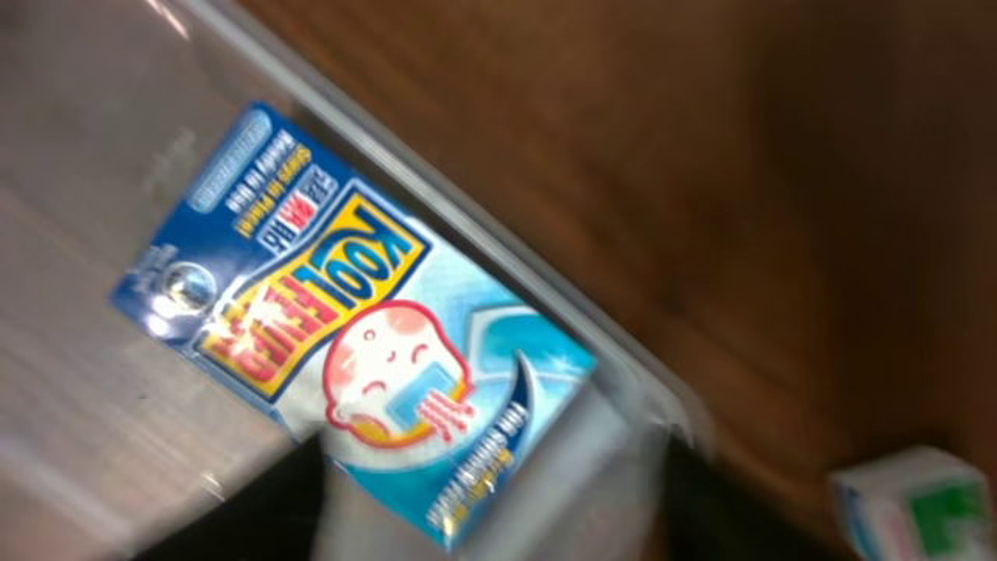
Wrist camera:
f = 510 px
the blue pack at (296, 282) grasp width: 101 millimeters
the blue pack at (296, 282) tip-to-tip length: 170 millimeters
